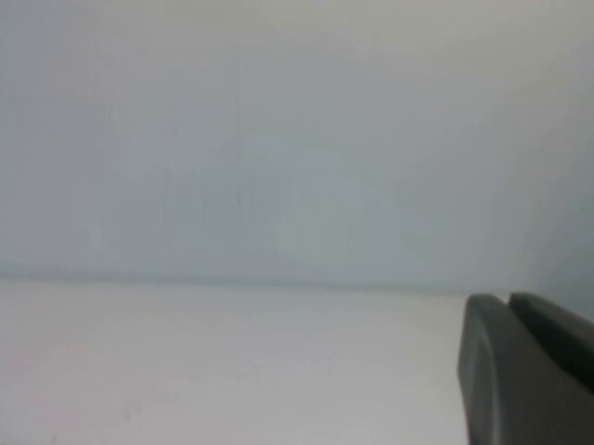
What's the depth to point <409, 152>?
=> Around 28.7 inches.
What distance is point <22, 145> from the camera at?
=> Point <22, 145> sits about 28.9 inches away.
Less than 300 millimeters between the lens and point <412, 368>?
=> No
